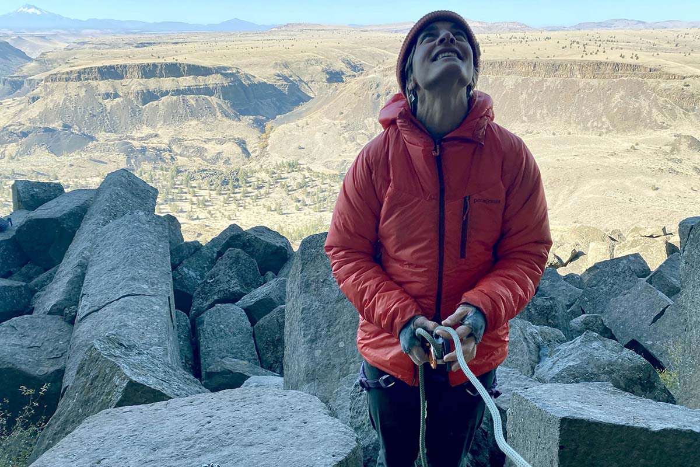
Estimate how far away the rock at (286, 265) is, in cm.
836.7
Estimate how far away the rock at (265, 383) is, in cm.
512.1
